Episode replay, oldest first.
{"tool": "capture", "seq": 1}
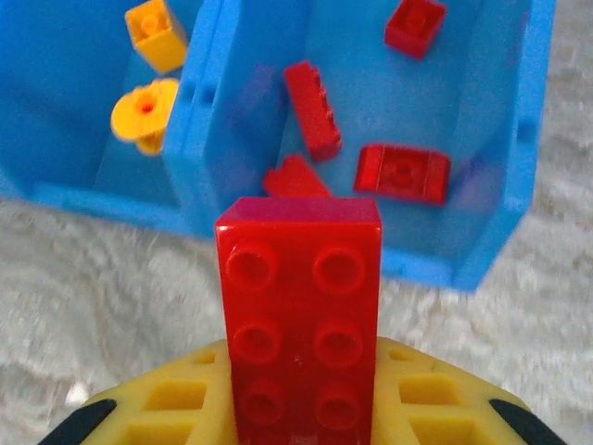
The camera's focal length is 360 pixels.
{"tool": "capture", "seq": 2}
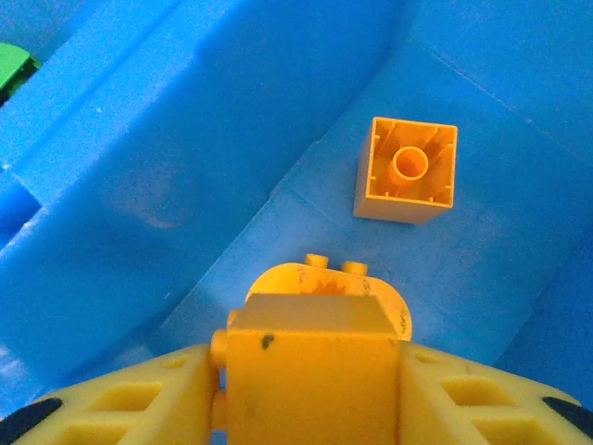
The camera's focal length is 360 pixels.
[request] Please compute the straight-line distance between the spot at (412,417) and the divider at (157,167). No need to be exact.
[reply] 3 in
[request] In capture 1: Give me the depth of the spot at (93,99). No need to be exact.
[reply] 11 in
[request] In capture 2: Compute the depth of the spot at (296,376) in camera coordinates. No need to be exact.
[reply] 3 in
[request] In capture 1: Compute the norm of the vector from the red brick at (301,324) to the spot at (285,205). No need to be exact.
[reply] 1 in
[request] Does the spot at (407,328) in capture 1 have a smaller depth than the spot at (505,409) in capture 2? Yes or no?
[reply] no
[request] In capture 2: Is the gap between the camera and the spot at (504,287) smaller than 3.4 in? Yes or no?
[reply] no
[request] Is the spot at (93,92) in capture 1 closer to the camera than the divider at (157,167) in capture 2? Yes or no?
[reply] no
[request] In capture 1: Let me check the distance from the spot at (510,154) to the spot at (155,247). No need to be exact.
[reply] 10 in
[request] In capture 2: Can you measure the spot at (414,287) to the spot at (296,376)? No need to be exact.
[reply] 4 in
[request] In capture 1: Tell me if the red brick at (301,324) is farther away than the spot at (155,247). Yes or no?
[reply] no
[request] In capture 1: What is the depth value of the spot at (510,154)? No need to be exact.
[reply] 6 in
